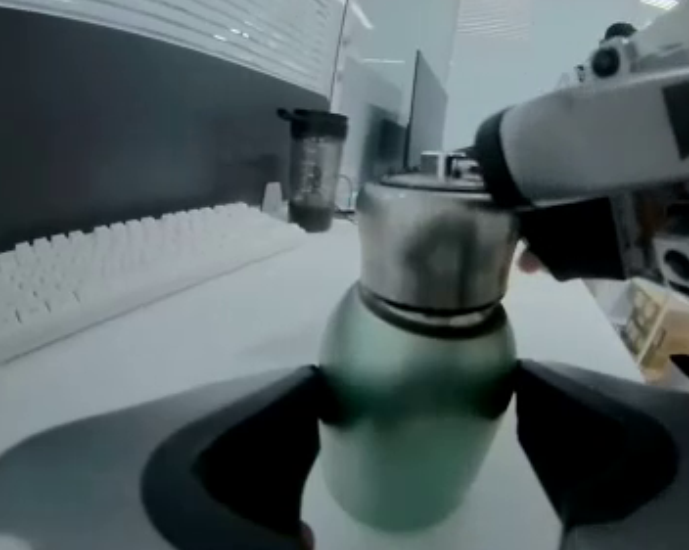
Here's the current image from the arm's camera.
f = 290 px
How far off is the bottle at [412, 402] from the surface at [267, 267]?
approx 275 millimeters
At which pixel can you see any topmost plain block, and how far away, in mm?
I'd need a view that shows the topmost plain block, and this one doesn't.
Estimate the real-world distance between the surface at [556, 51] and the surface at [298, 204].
About 1839 millimeters.
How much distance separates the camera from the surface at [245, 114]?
430 millimeters from the camera.
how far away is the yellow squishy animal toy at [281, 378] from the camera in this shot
I can't answer that: there isn't a yellow squishy animal toy in the photo.
